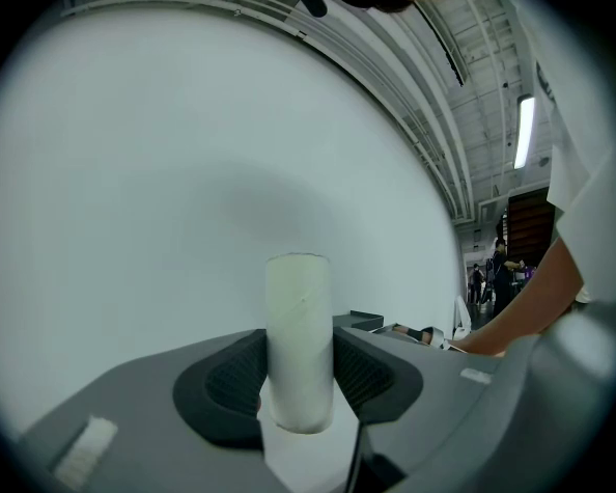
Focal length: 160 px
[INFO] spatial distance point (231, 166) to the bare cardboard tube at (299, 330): 31.0cm
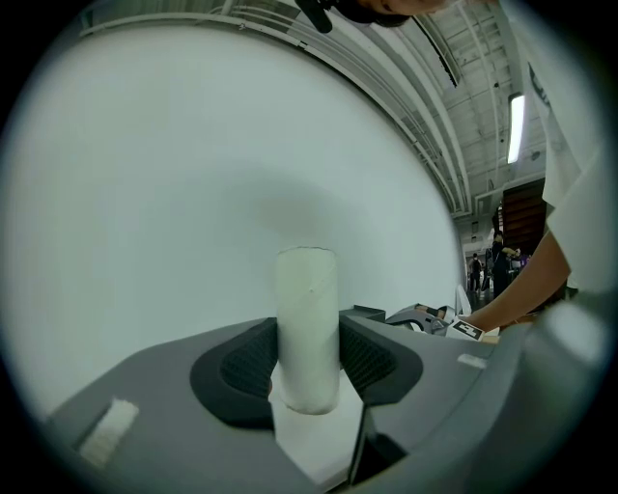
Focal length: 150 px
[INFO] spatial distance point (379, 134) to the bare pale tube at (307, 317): 111.6cm
